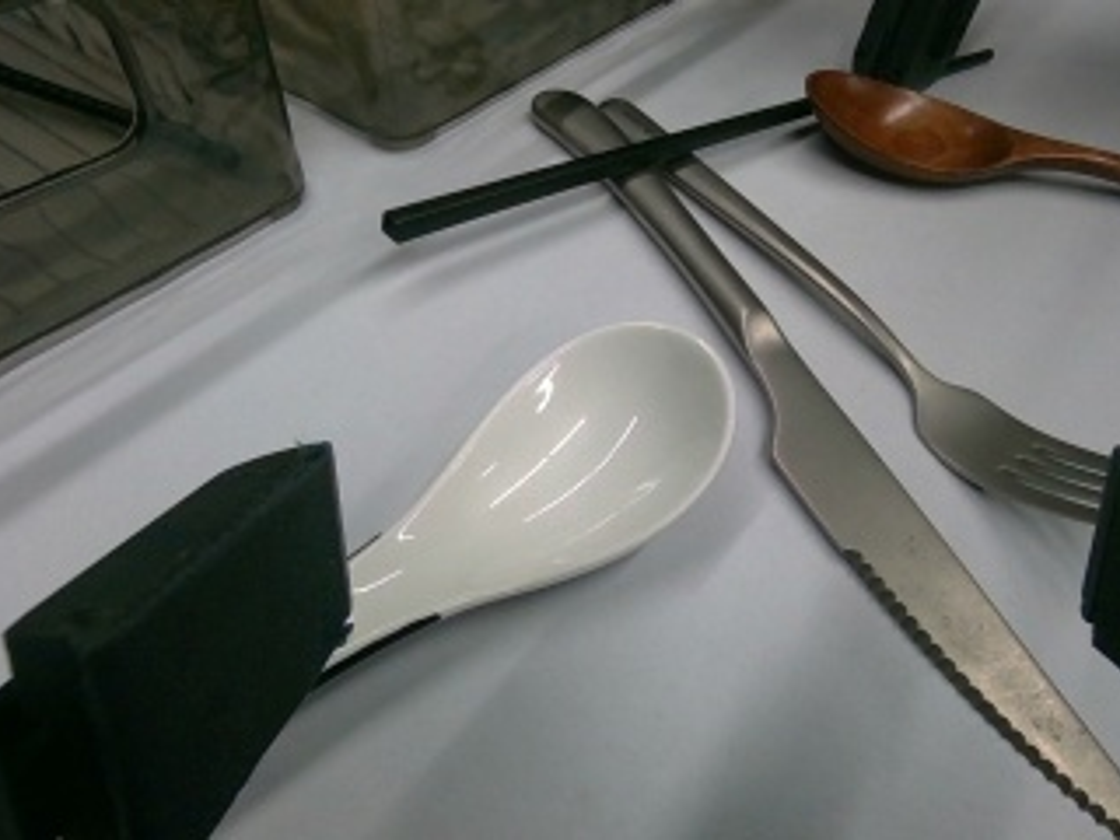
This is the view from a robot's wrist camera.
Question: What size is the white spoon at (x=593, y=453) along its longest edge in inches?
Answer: ~3.1 in.

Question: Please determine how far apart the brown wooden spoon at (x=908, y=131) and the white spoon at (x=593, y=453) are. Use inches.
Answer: ~5.8 in.

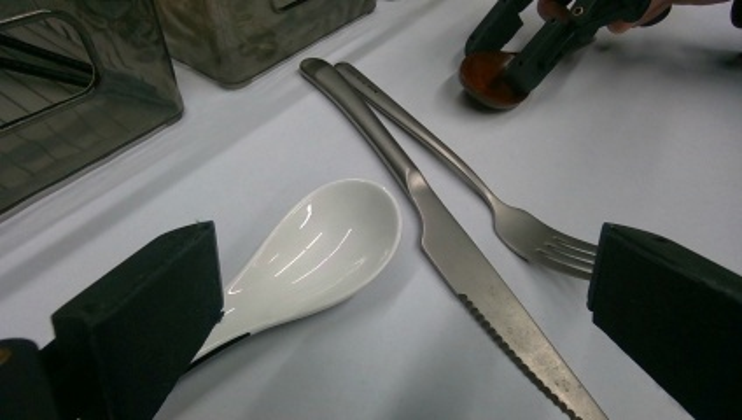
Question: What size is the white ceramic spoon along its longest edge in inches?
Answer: ~2.8 in.

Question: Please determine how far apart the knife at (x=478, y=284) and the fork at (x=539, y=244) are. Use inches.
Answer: ~1.4 in.

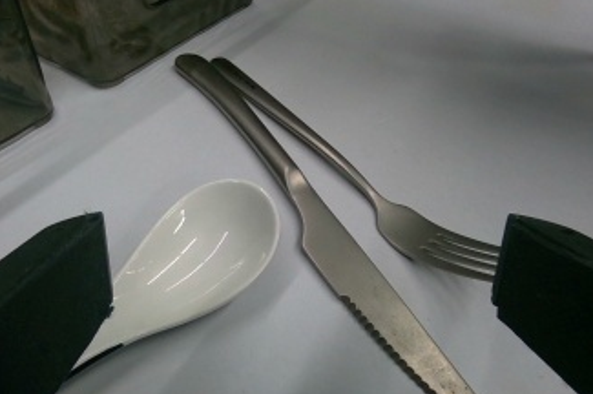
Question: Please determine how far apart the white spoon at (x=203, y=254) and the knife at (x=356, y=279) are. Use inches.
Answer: ~2.3 in.

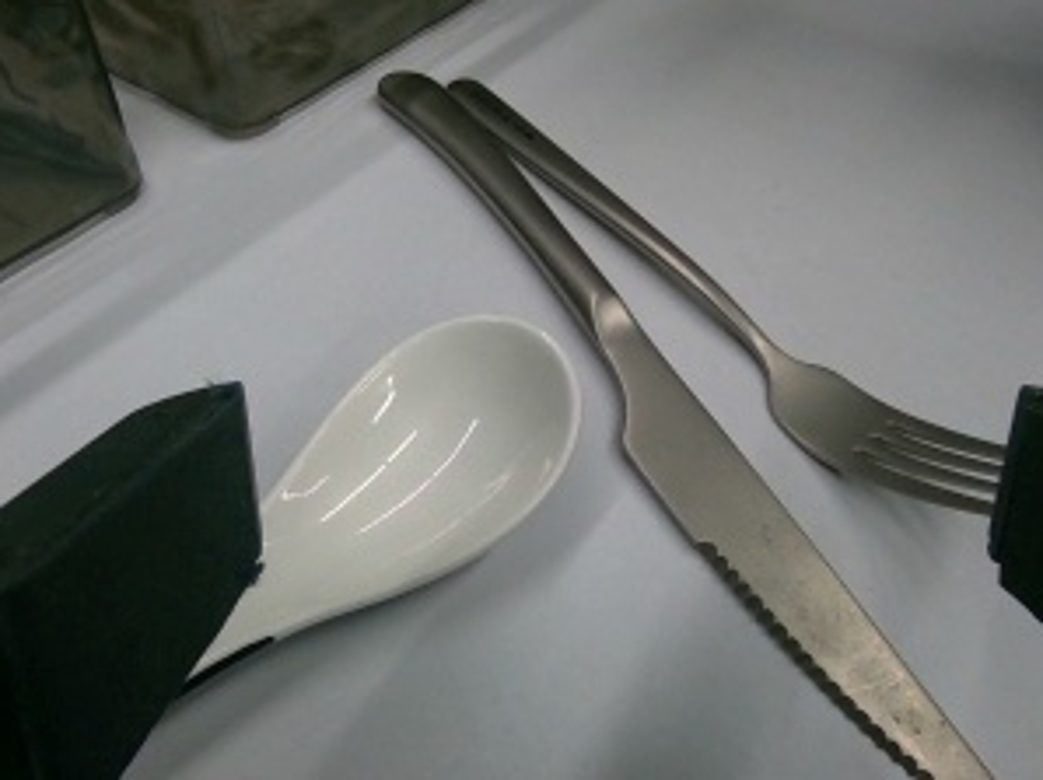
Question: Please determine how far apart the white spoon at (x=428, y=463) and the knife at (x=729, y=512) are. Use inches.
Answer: ~2.3 in.

